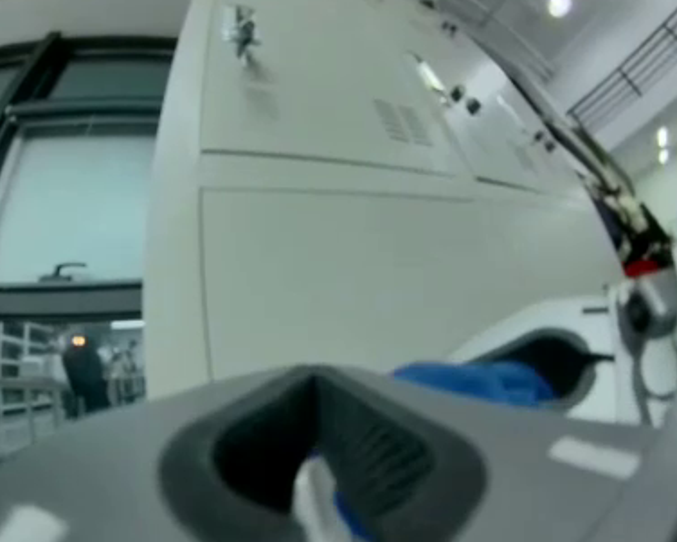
Which is closest to the camera between the surface at (x=445, y=108) and the surface at (x=359, y=227)? Return JSON. Answer: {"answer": "surface at (x=359, y=227)"}
How far would I have to move to get from the surface at (x=413, y=71) to the surface at (x=211, y=370) in a straight line? (in millimeters) Roughly is fine. Return JSON. Answer: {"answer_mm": 459}
What's the z-distance of the surface at (x=105, y=90) from the camera? (in millimeters) Roughly is fine. Return JSON. Answer: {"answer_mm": 905}
Compute the norm of the vector from the surface at (x=105, y=90) to the surface at (x=245, y=125). (in millimeters) Roughly is fine. Return JSON. Answer: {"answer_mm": 1551}
